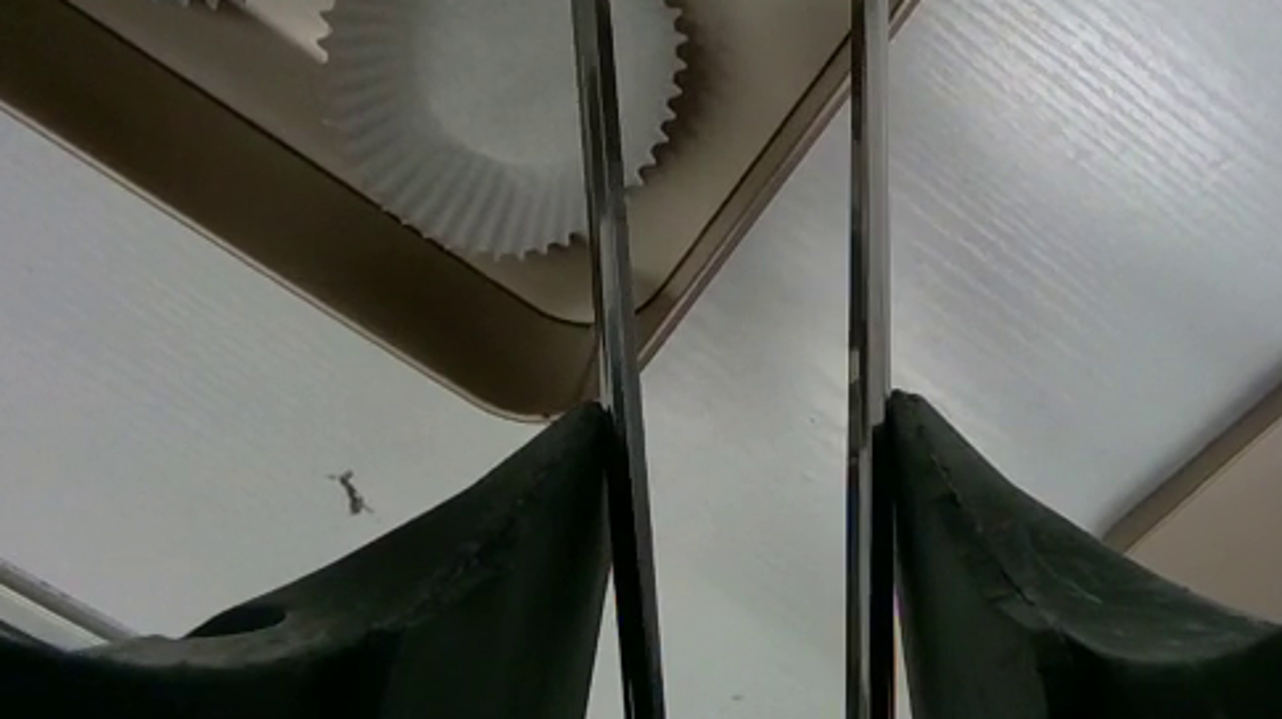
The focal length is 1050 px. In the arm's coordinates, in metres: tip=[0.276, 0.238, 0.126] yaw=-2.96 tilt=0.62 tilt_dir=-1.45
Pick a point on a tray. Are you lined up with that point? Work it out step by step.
Tray: at (191, 104)
Going straight down, the gripper lands at: (749, 259)
Offset right in the picture ≈ -0.119 m
Offset up in the picture ≈ 0.039 m
Picture right, in the arm's axes = (cos(yaw), sin(yaw)) = (cos(-2.96), sin(-2.96)) = (-0.984, -0.181)
Picture up, in the arm's axes = (-sin(yaw), cos(yaw)) = (0.181, -0.984)
Move = offset right × picture right + offset up × picture up = -0.119 × (-0.984, -0.181) + 0.039 × (0.181, -0.984) = (0.124, -0.017) m
Goal = tip + move = (0.276, 0.238) + (0.124, -0.017) = (0.400, 0.221) m
Length of the move = √(0.124² + (-0.017)²) = 0.125 m
Lined up (within 0.02 m)? 0.125 ≥ 0.02, so no
